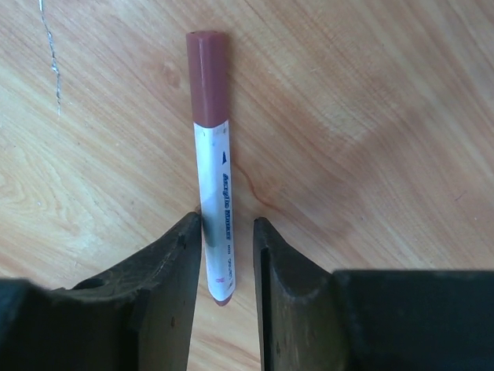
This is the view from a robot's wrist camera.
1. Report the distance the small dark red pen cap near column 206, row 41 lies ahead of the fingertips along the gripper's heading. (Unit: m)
0.021 m.
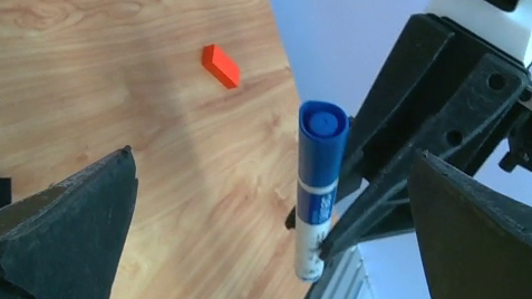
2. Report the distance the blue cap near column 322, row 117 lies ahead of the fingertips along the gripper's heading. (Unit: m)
0.011 m.
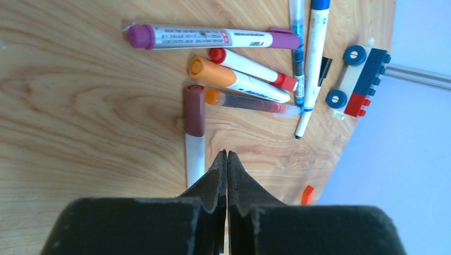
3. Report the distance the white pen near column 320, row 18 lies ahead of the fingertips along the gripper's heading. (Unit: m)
0.122 m.
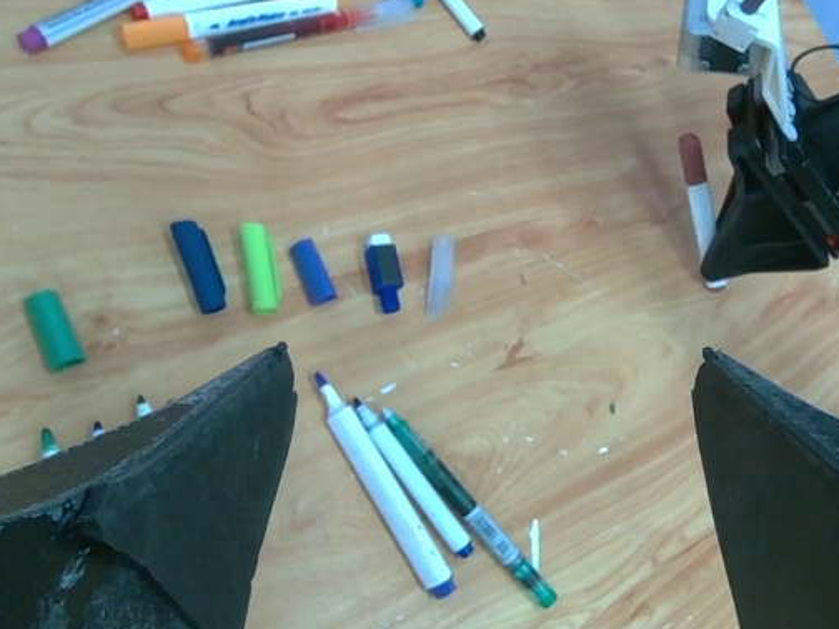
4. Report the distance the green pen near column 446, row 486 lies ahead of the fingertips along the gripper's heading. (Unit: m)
0.053 m.
